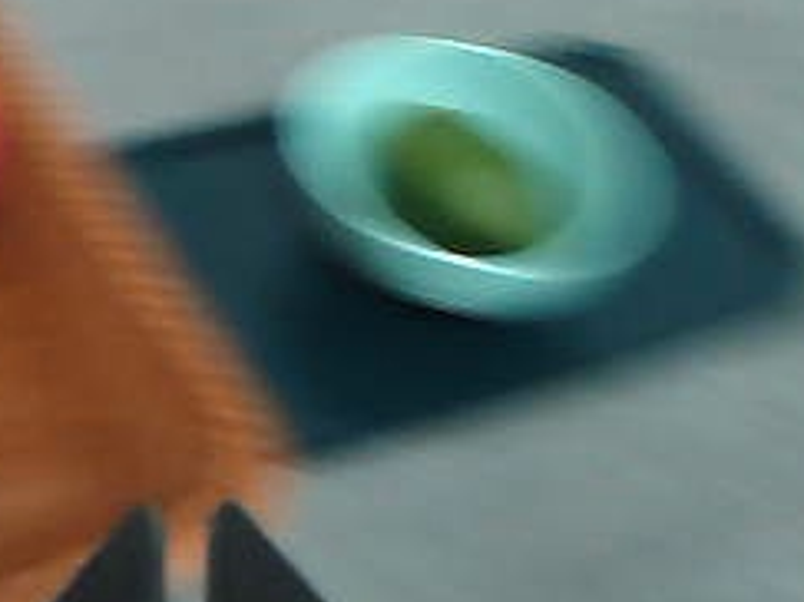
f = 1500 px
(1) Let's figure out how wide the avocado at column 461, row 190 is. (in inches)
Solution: Around 1.7 in, I'd say.
